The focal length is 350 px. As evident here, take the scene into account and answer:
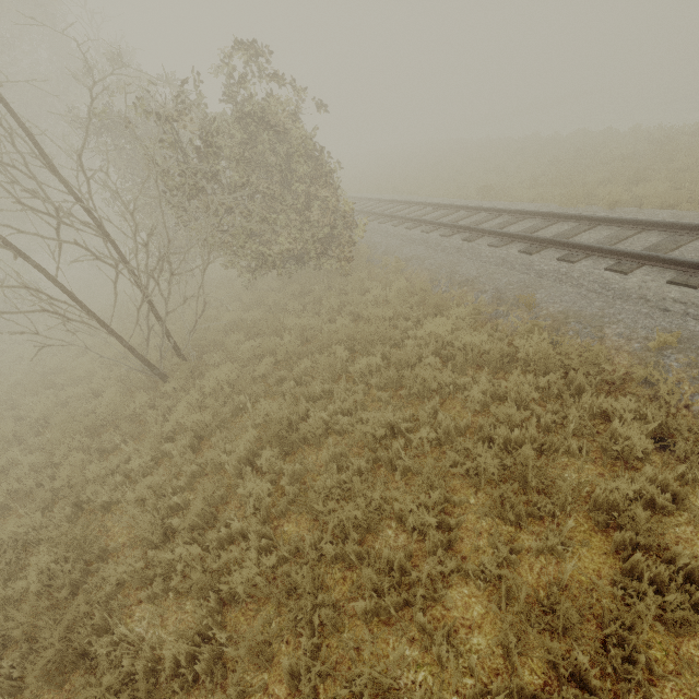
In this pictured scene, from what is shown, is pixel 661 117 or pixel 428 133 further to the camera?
pixel 428 133

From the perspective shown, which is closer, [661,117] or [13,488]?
[13,488]

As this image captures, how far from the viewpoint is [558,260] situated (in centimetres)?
716

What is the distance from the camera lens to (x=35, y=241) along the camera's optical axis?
18.7m

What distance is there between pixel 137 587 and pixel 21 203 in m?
5.85

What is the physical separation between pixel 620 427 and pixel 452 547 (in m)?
2.34

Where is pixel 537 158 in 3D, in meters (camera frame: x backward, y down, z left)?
(-16.98, -9.26, -9.16)

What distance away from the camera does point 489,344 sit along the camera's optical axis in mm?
5875

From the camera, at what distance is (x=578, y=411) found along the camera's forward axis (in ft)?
14.8

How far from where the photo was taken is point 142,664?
10.6 ft

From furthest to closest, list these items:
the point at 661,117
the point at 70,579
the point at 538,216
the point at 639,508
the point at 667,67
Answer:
the point at 667,67 → the point at 661,117 → the point at 538,216 → the point at 70,579 → the point at 639,508

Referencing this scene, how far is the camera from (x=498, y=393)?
5.19 m

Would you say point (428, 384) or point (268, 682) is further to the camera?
point (428, 384)

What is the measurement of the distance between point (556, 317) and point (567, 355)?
40.5 inches

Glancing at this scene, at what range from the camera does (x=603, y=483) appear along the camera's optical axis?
3.51 meters

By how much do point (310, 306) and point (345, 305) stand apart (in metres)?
0.96

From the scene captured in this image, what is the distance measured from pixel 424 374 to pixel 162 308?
11326 millimetres

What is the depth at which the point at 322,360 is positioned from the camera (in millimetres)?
6340

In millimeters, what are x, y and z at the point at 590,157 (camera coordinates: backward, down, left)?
(-15688, -8604, -10810)

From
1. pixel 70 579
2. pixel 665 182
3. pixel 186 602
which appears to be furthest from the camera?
pixel 665 182

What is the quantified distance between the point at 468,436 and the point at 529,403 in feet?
3.33

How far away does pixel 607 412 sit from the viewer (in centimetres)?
461

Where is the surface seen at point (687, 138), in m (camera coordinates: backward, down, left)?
(-14.02, -8.48, -13.56)
